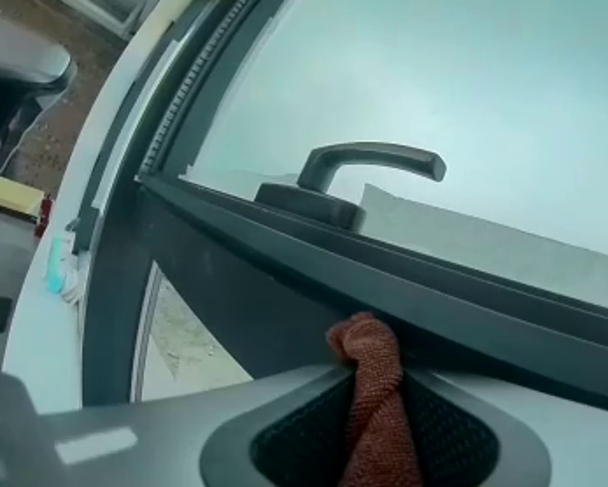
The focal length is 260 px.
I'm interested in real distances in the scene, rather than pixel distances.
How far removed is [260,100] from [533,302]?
0.440m

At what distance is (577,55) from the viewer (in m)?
0.105

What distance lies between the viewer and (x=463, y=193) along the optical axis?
0.158 meters

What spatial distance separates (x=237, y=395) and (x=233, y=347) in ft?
0.377

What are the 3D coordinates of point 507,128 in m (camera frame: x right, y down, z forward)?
(0.140, -0.084, 0.142)

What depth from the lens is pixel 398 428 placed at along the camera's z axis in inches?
3.18

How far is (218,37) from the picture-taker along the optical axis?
1.528 ft

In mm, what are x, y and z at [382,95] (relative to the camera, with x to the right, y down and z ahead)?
(70, -145, 229)

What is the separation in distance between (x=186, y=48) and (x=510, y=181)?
614mm

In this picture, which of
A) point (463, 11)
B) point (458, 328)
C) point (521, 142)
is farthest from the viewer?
point (463, 11)

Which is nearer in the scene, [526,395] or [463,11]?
[526,395]

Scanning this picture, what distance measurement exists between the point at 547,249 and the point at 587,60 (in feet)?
0.534

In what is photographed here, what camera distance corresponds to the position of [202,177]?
0.467 metres

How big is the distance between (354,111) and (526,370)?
0.260 meters

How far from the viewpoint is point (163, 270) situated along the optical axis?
30.7 centimetres

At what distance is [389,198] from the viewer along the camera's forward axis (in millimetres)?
198

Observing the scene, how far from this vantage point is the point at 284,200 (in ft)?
0.719

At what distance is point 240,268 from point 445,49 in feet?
0.866

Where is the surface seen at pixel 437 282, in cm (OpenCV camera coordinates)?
(5.5, 1.7, 10.2)

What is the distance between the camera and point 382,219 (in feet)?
0.649

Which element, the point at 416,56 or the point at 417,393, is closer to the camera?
the point at 417,393

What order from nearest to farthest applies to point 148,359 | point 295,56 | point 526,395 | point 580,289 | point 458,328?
1. point 526,395
2. point 458,328
3. point 580,289
4. point 295,56
5. point 148,359

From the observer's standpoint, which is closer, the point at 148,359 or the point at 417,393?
the point at 417,393
